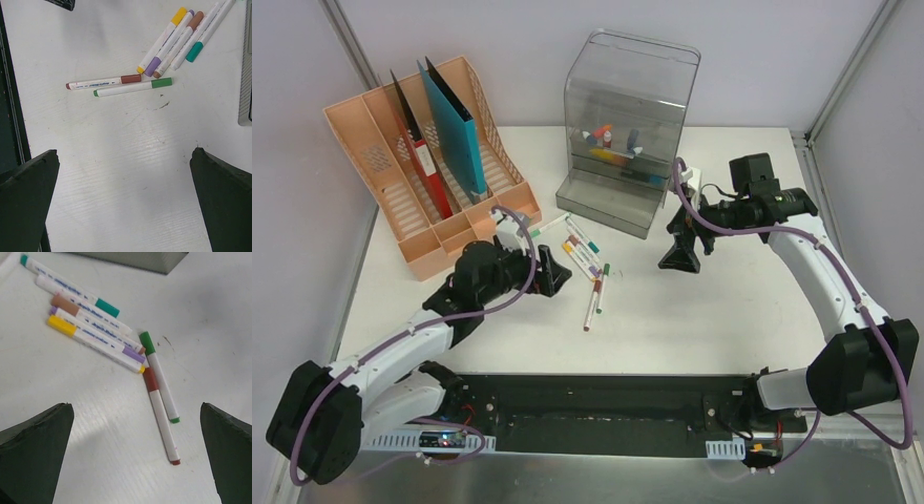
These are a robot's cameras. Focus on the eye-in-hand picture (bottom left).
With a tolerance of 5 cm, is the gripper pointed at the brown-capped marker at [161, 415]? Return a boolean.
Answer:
False
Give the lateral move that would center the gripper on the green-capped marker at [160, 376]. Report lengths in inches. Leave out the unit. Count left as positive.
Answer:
-1.1
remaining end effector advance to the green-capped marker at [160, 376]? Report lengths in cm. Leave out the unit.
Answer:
10.6
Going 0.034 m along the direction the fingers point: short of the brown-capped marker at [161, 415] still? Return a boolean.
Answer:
True
